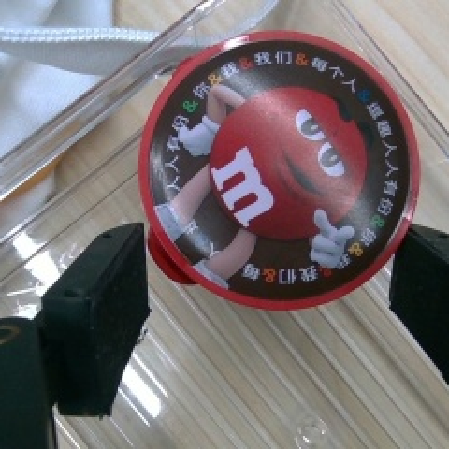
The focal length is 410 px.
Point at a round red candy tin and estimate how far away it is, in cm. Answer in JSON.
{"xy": [281, 169], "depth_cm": 7.6}
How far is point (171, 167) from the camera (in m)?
0.08
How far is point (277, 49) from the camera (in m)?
0.08
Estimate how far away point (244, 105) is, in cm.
7.7
